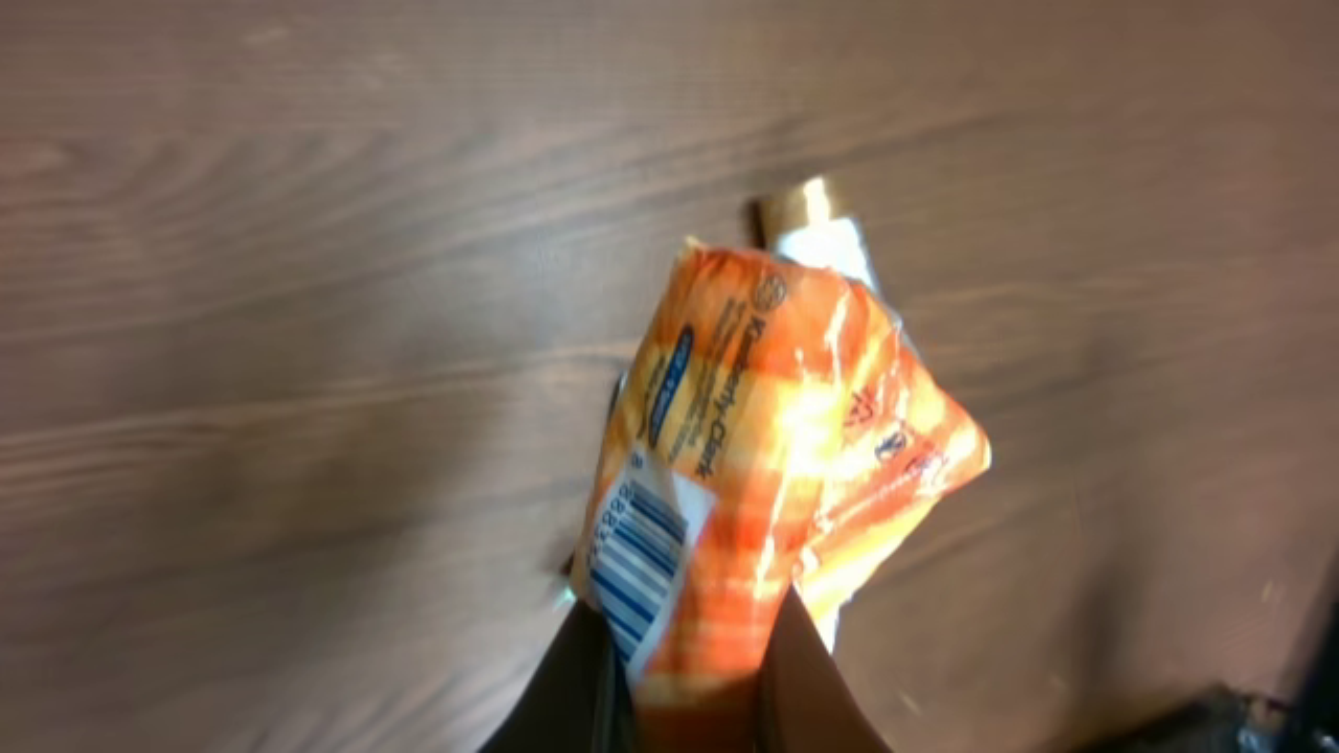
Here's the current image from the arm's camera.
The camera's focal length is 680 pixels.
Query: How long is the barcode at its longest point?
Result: 0.7 in
